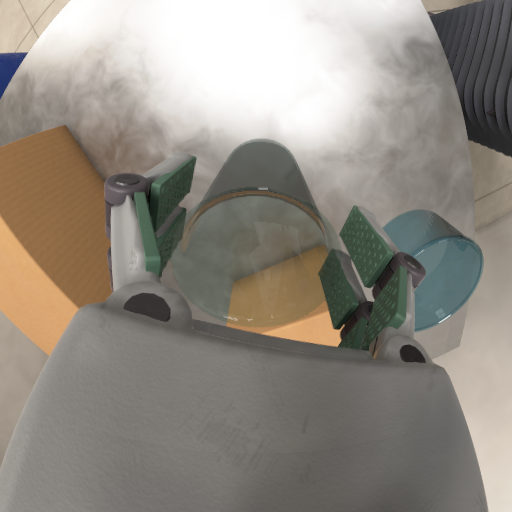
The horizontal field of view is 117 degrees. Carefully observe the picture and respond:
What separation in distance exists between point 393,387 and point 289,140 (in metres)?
0.372

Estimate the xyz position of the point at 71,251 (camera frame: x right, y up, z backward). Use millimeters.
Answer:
(-256, 6, -284)

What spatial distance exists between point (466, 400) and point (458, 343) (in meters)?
0.396

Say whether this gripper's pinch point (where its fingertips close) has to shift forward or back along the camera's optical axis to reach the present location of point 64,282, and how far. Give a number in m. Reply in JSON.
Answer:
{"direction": "forward", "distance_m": 0.130}

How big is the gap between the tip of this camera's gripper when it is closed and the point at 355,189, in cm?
32.2

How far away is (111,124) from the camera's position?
0.331 metres

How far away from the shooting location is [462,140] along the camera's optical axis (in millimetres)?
313

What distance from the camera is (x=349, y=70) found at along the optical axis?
0.280 meters

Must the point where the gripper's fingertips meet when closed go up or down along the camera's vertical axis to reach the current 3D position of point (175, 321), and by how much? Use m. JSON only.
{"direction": "down", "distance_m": 0.024}

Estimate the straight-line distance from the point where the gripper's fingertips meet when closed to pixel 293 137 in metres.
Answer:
0.279

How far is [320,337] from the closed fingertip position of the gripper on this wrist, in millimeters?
286

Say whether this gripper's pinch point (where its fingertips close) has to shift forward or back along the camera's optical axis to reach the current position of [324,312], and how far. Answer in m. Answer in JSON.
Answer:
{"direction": "forward", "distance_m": 0.204}

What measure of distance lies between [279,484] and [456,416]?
1.58 inches

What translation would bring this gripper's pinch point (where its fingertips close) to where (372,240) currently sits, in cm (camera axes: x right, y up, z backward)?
(4.8, -0.7, 2.4)

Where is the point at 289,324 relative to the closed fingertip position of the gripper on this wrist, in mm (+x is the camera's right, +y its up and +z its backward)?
(43, -111, -220)

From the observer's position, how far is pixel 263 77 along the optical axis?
296 millimetres

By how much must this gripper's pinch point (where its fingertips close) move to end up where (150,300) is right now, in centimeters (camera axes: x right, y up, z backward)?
(-2.3, -2.1, 8.8)

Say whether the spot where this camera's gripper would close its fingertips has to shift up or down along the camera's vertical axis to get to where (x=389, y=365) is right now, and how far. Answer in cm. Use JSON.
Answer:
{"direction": "down", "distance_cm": 3.5}

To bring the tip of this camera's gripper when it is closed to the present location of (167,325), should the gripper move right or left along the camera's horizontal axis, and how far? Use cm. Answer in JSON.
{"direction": "left", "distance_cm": 1.8}

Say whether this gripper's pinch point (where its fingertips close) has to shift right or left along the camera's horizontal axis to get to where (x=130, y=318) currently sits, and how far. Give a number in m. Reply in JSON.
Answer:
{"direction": "left", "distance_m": 0.024}
